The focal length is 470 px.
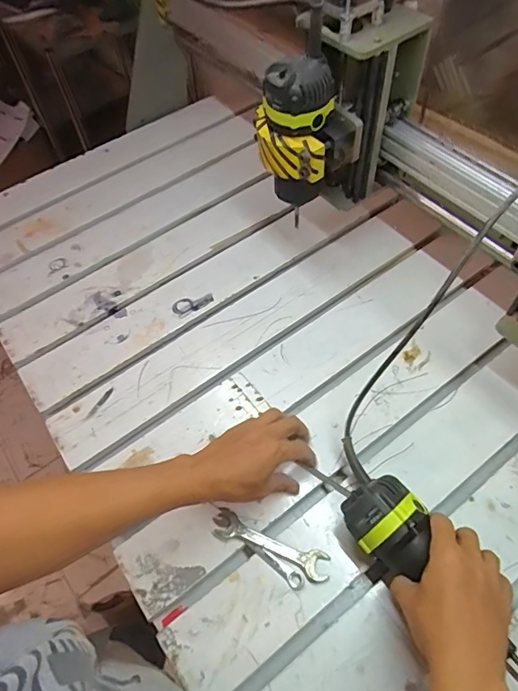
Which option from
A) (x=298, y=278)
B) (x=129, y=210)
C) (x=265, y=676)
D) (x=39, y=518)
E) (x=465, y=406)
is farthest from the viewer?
(x=129, y=210)

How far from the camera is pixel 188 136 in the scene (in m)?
0.970

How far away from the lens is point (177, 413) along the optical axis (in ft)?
2.085

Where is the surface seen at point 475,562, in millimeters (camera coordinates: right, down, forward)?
(193, 193, 418)

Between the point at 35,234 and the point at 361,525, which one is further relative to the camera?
the point at 35,234

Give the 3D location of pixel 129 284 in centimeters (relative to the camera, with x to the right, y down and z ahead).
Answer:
(-21.1, -9.9, 76.7)

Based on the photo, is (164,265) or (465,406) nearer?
(465,406)

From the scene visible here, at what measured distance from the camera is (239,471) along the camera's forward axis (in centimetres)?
49.2

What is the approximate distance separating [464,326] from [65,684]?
24.21 inches

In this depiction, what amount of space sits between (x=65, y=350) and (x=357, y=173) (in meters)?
0.491

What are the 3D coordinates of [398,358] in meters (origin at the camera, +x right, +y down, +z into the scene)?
(0.195, 0.019, 0.654)

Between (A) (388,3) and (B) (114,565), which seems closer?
(A) (388,3)

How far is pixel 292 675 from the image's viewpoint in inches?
18.66

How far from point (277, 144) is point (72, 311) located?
0.412m

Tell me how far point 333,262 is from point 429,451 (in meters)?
0.336

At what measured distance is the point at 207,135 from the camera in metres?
0.967

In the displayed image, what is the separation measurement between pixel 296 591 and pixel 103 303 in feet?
1.643

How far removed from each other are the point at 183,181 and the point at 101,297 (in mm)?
297

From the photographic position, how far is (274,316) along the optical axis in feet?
2.343

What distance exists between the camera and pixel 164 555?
540 mm

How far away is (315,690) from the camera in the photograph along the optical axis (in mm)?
465

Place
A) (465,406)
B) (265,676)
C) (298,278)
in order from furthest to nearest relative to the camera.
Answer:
1. (298,278)
2. (465,406)
3. (265,676)

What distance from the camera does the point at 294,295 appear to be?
0.737 metres
